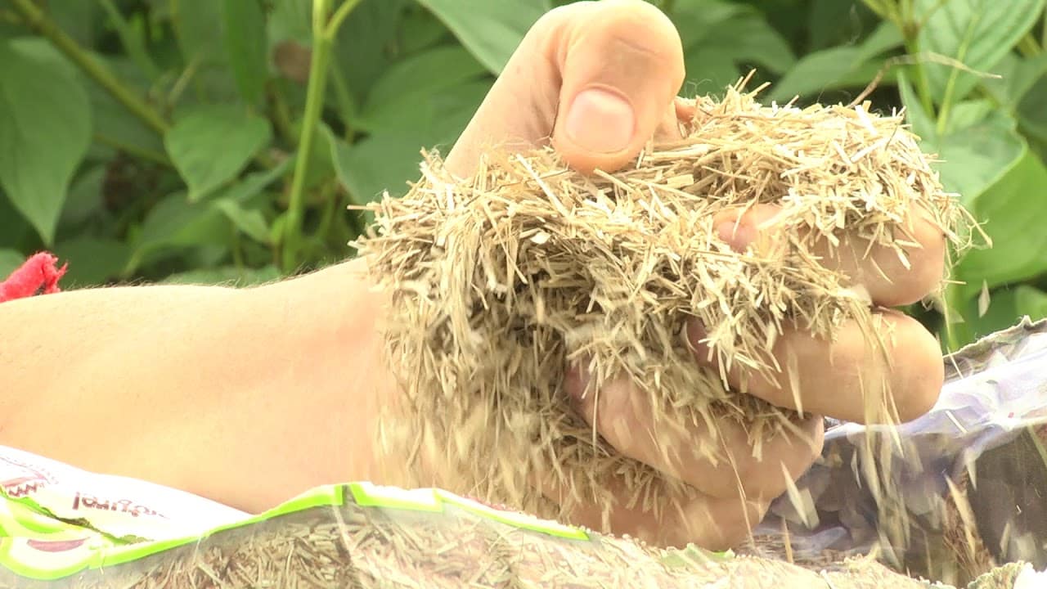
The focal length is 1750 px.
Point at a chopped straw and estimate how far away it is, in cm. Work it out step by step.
Pixel: (631, 290)
Edges: (384, 416), (929, 168)
Apparent size = sqrt((929 - 384)^2 + (416 - 168)^2) = 599 px
True size: about 10.4 cm
Distance = focal length * true size / apparent size = 1750 * 10.4 / 599 = 30.4 cm
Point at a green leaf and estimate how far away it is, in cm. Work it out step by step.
Pixel: (403, 140)
Edges: (343, 182), (487, 81)
Apparent size = sqrt((487 - 343)^2 + (182 - 81)^2) = 176 px
True size: about 6.0 cm
Distance = focal length * true size / apparent size = 1750 * 6.0 / 176 = 59.7 cm
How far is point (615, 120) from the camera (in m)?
0.32
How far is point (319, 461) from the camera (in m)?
0.39
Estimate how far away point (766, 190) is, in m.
0.31
